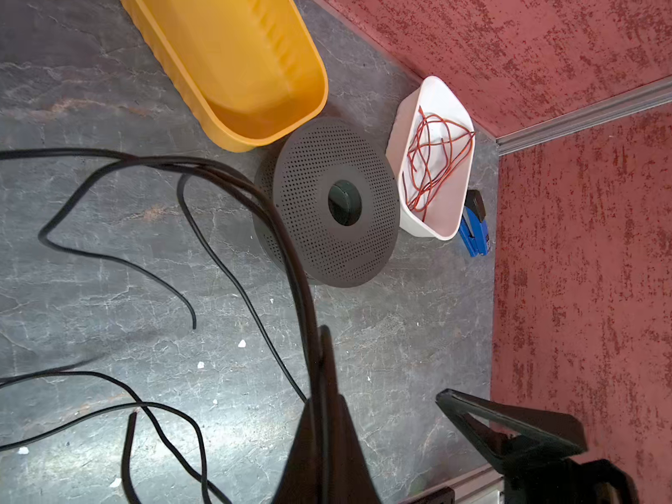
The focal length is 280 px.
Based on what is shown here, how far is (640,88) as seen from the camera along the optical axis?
0.58 m

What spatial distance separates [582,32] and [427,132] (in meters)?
0.26

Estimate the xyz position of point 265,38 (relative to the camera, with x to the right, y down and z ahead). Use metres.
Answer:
(-0.093, -0.260, 0.364)

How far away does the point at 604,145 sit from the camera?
0.63 metres

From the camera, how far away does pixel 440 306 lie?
571mm

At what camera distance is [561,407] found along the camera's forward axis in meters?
0.62

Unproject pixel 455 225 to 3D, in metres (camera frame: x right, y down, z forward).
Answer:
(0.207, -0.043, 0.506)

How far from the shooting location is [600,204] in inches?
24.49

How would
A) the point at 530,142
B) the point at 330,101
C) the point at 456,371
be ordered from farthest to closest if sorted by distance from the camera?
the point at 530,142 > the point at 456,371 > the point at 330,101

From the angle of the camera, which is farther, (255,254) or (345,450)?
(255,254)

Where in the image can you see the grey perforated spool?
(334, 201)

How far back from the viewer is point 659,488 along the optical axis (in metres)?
0.50

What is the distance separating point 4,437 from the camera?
0.722 feet

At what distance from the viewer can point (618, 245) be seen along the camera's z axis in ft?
1.93

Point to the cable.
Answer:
(113, 258)

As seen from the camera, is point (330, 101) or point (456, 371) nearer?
point (330, 101)

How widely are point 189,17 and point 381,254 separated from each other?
1.146 feet

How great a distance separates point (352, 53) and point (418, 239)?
32.0 centimetres

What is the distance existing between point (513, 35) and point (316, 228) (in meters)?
0.47
